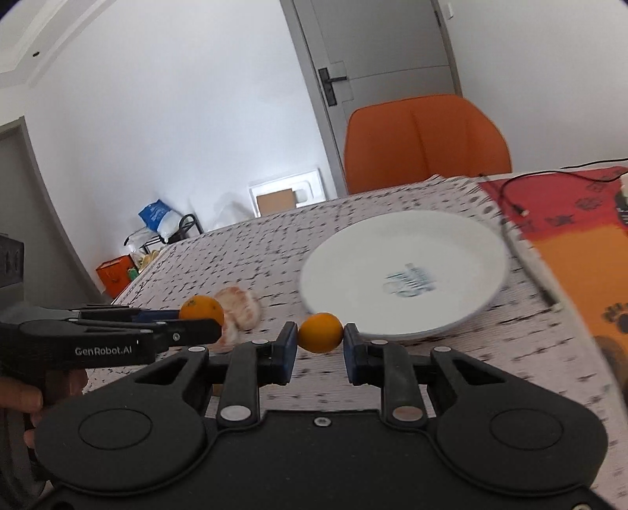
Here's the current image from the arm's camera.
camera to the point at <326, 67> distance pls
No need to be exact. 1.4 m
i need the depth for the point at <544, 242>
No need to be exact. 0.3 m
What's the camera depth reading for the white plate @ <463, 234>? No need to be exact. 0.3 m
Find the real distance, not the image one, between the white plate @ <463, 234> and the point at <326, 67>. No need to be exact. 1.5 m
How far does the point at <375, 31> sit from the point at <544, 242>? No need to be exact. 1.6 m
